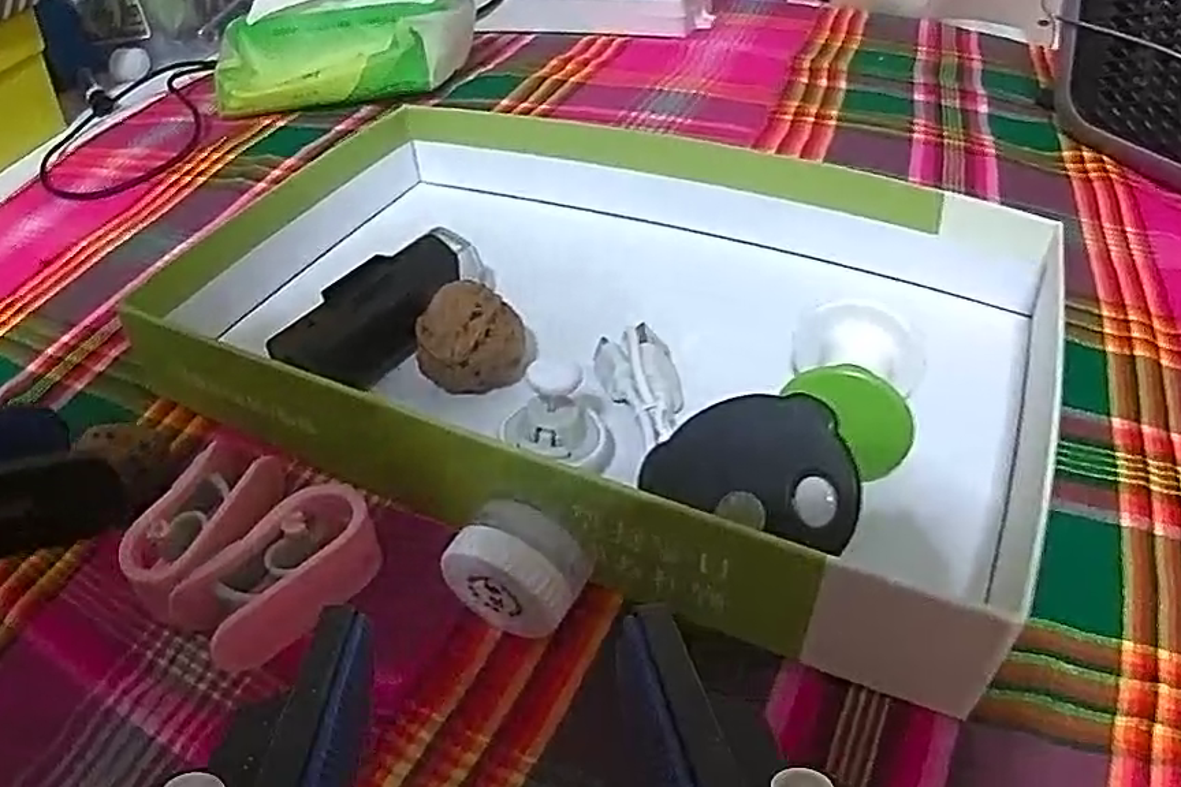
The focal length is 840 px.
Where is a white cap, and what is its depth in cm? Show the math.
Position in the image: (495, 573)
Edges: (448, 546), (564, 616)
Apparent span = √((564 − 448)² + (616 − 546)²) = 135 px
True span ≈ 2.6 cm
Distance from the camera = focal length × true span ÷ apparent span = 840 × 2.6 ÷ 135 = 16.2 cm
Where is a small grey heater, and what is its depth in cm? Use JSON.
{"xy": [1163, 104], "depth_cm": 26.0}
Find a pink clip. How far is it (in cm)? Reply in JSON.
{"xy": [313, 554], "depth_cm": 18.6}
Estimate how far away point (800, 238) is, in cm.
25.5
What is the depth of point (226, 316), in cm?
26.8
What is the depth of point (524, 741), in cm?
15.5
